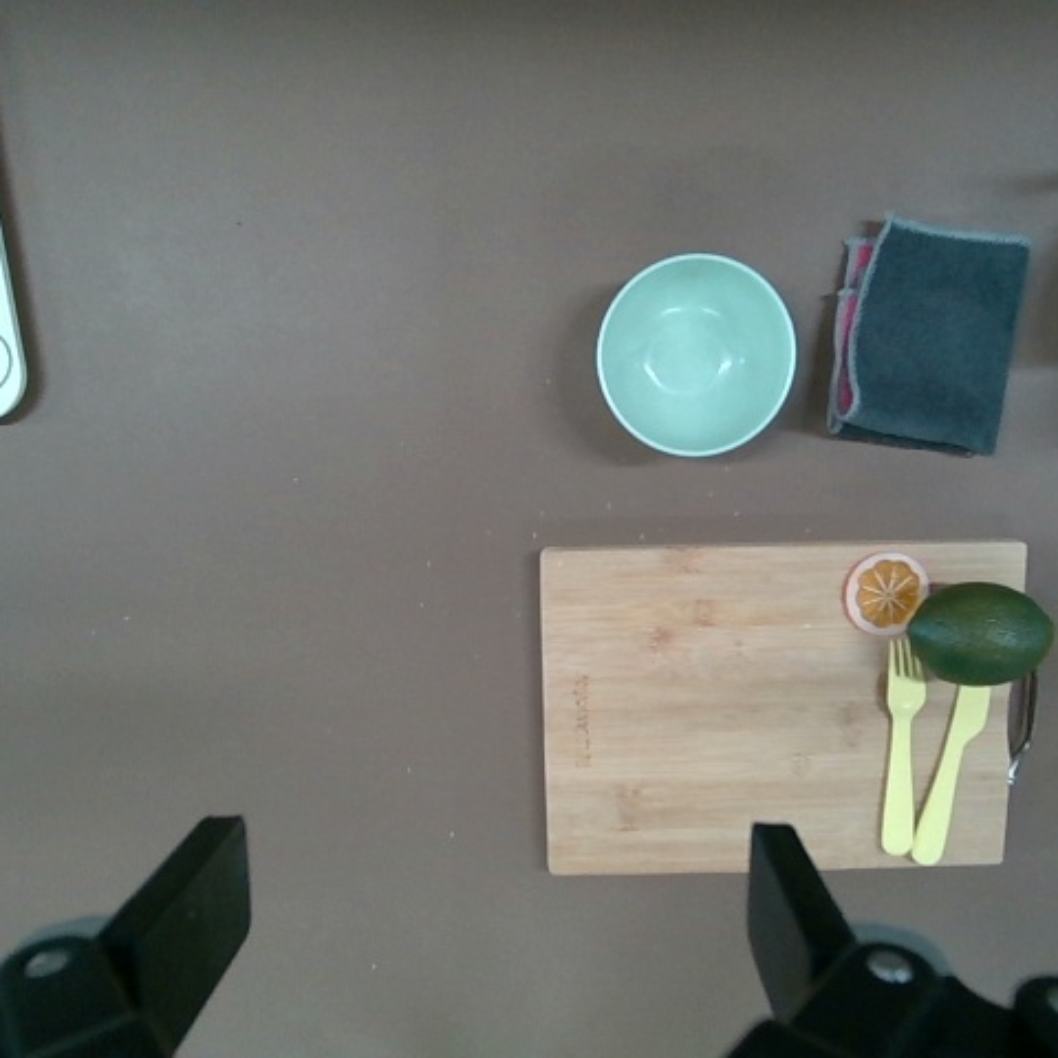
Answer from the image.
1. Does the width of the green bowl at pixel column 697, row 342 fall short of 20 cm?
Yep.
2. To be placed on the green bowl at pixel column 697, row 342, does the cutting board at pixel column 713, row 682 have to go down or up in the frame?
up
